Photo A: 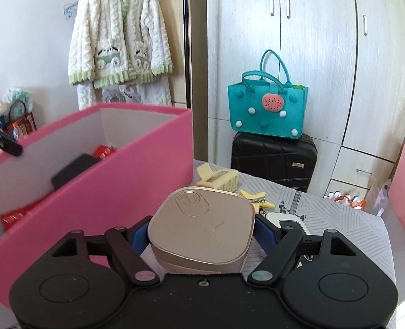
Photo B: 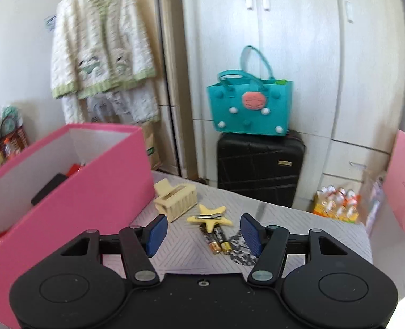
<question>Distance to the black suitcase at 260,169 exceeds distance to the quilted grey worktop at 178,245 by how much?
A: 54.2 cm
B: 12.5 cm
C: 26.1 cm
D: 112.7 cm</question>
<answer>A: 54.2 cm</answer>
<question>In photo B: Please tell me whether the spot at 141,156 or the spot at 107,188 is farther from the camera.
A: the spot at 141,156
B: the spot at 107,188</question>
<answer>A: the spot at 141,156</answer>
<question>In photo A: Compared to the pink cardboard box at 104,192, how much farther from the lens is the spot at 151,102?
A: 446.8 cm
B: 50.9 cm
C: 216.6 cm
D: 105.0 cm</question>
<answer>D: 105.0 cm</answer>
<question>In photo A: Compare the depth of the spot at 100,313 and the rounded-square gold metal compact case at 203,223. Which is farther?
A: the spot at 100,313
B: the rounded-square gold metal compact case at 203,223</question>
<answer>B: the rounded-square gold metal compact case at 203,223</answer>
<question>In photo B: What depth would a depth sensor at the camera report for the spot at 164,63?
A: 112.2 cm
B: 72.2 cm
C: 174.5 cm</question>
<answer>B: 72.2 cm</answer>
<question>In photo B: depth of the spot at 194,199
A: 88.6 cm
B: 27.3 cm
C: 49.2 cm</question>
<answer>B: 27.3 cm</answer>
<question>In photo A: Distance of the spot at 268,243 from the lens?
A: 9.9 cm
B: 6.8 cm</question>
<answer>A: 9.9 cm</answer>
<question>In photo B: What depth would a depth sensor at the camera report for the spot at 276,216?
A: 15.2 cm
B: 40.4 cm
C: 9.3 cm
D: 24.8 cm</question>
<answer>D: 24.8 cm</answer>
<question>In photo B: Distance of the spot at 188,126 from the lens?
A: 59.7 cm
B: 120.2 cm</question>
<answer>B: 120.2 cm</answer>
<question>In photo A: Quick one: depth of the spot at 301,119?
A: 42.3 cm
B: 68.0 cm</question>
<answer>B: 68.0 cm</answer>
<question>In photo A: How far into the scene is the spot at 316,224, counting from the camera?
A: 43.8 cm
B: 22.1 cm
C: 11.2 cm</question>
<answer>B: 22.1 cm</answer>
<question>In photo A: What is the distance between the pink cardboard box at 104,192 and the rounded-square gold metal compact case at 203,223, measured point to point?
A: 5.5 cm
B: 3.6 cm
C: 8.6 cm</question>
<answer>C: 8.6 cm</answer>
